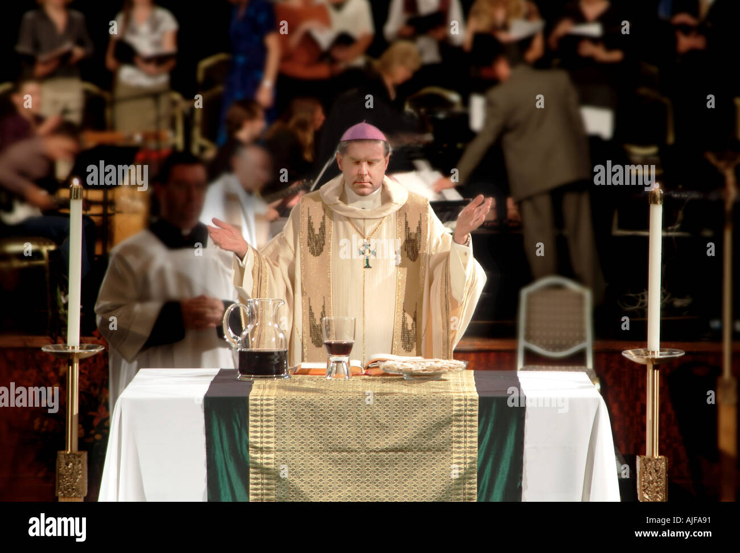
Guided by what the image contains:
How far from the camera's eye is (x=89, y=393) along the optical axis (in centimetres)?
1010

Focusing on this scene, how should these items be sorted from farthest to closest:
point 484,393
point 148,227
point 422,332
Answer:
point 148,227 > point 422,332 > point 484,393

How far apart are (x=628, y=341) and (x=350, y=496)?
16.9 ft

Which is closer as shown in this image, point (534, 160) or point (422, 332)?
point (422, 332)

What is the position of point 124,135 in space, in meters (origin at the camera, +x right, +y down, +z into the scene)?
(-1.41, -0.81, 10.27)

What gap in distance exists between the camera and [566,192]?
1044 centimetres

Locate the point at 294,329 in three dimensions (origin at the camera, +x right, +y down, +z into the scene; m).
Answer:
(-0.36, 0.25, 8.46)

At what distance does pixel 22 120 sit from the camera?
1033 cm

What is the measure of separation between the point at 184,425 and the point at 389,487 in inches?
25.6

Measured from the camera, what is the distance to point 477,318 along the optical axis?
10.4m

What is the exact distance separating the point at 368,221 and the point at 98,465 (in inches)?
101

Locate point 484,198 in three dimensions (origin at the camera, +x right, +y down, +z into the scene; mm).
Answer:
(663, -452, 10336)

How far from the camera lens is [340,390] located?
5.43m

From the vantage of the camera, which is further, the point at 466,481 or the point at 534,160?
the point at 534,160

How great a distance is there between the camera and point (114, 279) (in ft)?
33.7

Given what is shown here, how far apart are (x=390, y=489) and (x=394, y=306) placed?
3162 mm

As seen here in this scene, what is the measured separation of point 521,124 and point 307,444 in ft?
17.4

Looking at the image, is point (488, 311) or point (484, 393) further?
point (488, 311)

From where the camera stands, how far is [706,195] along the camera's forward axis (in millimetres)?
10211

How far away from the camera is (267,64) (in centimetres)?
1030

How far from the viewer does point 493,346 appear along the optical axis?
10312mm

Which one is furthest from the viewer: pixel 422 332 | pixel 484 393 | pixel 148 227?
pixel 148 227

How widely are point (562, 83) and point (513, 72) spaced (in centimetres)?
29
